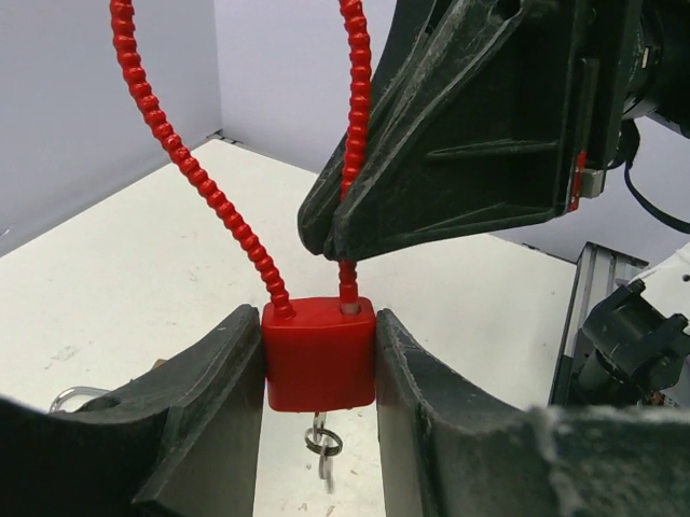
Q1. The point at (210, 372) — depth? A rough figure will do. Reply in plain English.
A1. The point at (210, 372) sits 9cm from the camera.

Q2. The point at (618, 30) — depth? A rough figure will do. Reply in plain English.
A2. The point at (618, 30) sits 14cm from the camera.

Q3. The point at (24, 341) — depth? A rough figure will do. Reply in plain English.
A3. The point at (24, 341) sits 51cm from the camera.

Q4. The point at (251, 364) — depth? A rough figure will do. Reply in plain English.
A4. The point at (251, 364) sits 11cm from the camera.

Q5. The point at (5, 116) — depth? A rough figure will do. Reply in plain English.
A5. The point at (5, 116) sits 59cm from the camera.

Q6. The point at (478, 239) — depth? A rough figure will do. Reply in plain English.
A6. The point at (478, 239) sits 75cm from the camera.

